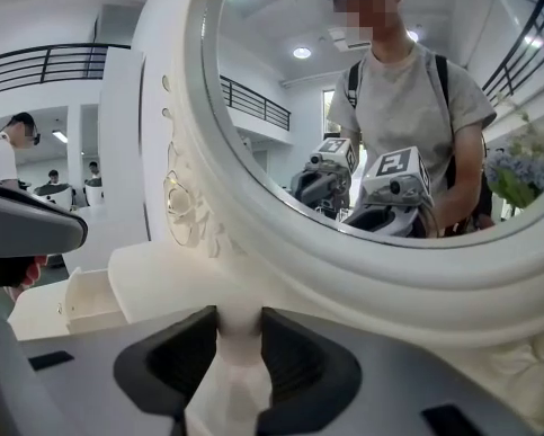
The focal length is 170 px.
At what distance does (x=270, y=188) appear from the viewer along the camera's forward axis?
17.0cm

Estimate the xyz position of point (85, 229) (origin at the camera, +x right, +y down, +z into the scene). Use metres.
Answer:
(-0.140, 0.007, 0.082)

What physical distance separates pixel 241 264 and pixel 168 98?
294 mm

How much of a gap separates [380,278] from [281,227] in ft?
0.240

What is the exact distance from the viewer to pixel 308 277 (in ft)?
0.375

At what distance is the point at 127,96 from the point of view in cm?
69.5

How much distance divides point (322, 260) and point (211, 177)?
5.20 inches

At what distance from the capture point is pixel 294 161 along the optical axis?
216.79 inches

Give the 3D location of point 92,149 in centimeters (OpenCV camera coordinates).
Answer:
(-329.7, -138.9, 203.3)

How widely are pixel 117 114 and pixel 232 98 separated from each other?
3.693 metres

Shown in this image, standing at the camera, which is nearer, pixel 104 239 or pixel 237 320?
pixel 237 320

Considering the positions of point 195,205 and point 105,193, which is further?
point 105,193

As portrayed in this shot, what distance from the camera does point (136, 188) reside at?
2.859ft

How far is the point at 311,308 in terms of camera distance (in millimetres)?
125

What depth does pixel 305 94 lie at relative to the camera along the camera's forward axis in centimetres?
479.8

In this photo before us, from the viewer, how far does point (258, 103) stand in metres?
4.198

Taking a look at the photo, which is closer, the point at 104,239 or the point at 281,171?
the point at 104,239

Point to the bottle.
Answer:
[237,385]
